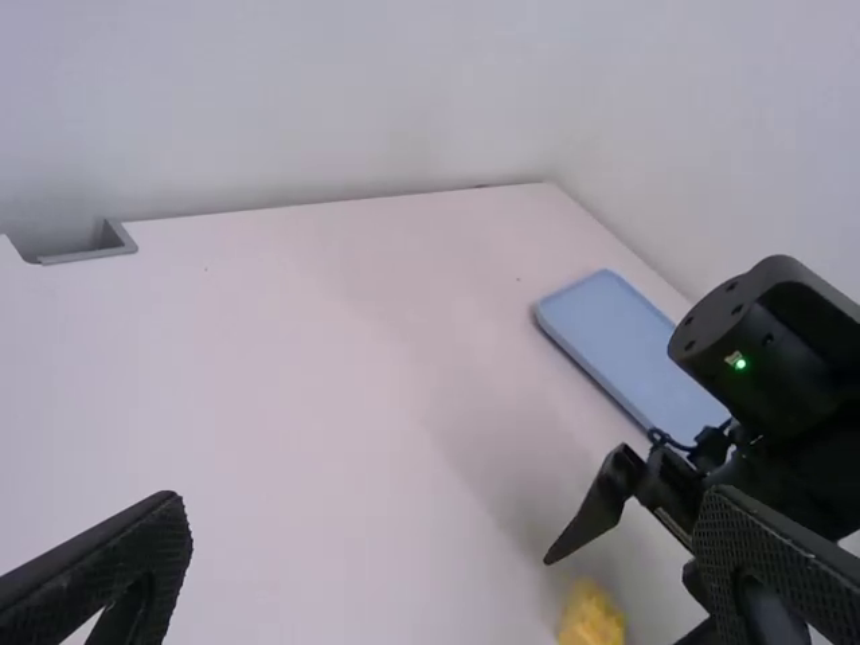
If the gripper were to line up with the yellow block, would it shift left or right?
Right
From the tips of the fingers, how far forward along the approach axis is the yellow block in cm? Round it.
Around 14 cm
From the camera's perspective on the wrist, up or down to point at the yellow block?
Down
